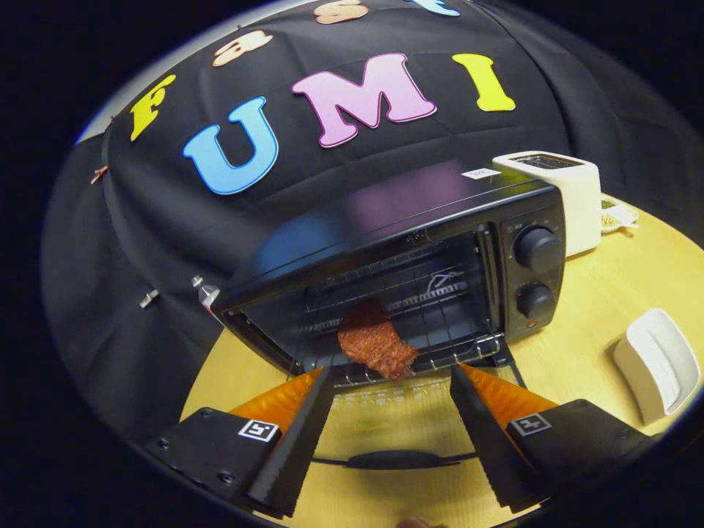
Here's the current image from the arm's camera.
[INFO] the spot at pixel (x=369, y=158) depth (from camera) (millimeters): 624
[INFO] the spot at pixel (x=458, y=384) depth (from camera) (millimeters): 111
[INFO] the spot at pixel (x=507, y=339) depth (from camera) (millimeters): 184
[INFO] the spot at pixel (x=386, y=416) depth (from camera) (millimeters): 206
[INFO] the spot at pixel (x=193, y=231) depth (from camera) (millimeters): 717
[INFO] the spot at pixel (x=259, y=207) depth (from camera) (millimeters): 703
